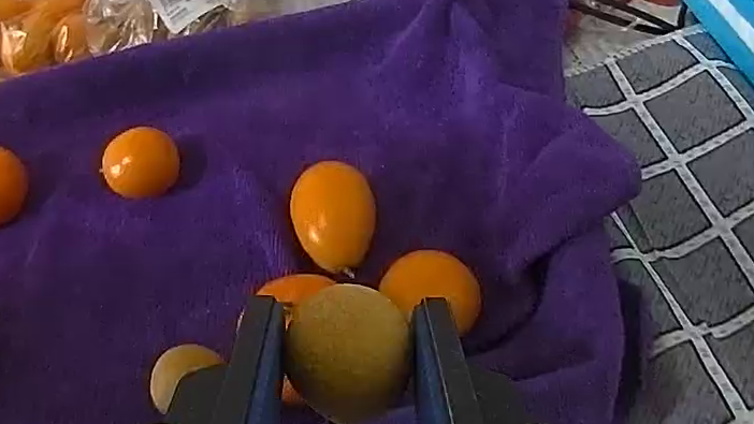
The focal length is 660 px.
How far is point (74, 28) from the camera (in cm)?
37.0
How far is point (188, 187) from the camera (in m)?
0.286
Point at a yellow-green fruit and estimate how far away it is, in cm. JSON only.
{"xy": [349, 346], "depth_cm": 10.5}
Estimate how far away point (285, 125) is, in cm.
30.5
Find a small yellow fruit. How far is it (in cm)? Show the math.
Location: (332, 205)
Opposite edges: (290, 217), (375, 217)
Apparent size = 375 − 290 = 85 px
Actual size ≈ 3.1 cm
Distance = focal length × actual size / apparent size = 660 × 3.1 / 85 = 24.1 cm
